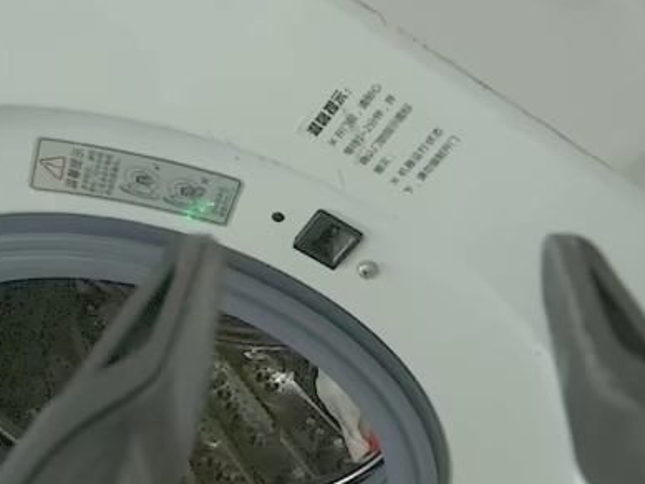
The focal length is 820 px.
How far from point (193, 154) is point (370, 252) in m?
0.08

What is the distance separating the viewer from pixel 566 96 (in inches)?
12.21

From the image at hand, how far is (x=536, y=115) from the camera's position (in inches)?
10.87

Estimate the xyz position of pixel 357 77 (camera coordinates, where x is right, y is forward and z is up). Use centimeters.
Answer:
(1.1, 26.9, 5.6)

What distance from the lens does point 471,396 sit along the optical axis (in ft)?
1.28

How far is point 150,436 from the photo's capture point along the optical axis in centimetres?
8.7

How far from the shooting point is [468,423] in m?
0.40

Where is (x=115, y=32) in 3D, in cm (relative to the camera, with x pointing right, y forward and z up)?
(-6.8, 26.9, 7.0)

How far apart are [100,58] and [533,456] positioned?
28.5 cm

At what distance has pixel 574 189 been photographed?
0.29 meters

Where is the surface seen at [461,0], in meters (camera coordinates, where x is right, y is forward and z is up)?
(0.055, 0.319, 0.097)

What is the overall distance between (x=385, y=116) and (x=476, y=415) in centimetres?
18.3

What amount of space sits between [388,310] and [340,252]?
3.9 centimetres

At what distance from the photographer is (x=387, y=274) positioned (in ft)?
1.14

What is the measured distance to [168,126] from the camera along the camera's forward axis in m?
0.29

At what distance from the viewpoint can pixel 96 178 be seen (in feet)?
1.09
